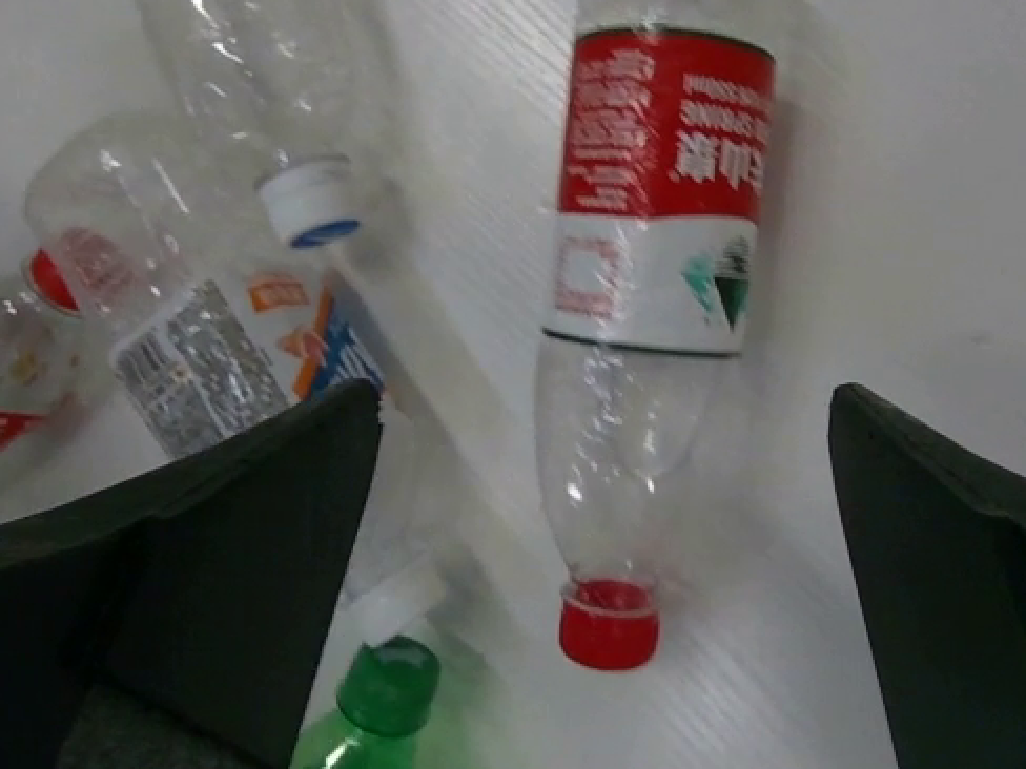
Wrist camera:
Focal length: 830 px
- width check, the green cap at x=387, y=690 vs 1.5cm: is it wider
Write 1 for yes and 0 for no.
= 1
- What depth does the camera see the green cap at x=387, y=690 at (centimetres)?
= 27.0
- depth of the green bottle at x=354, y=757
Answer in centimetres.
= 27.0
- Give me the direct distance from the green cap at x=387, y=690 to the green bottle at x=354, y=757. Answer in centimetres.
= 2.6
